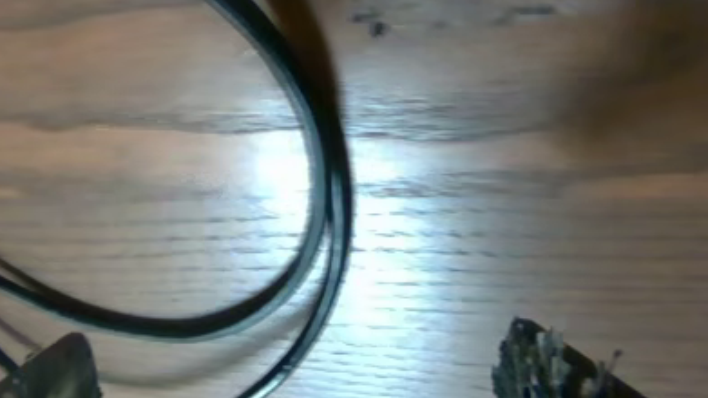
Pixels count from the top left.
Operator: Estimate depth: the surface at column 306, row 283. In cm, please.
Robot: approx. 15.1 centimeters
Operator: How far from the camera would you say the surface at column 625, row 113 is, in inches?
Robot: approx. 4.6 inches
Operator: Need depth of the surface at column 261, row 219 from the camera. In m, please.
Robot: approx. 0.143 meters
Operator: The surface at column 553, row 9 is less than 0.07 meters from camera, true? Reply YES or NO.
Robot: NO
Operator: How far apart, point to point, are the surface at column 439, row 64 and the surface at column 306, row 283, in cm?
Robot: approx. 6.6 centimeters
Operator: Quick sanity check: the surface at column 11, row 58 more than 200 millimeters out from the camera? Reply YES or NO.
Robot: NO
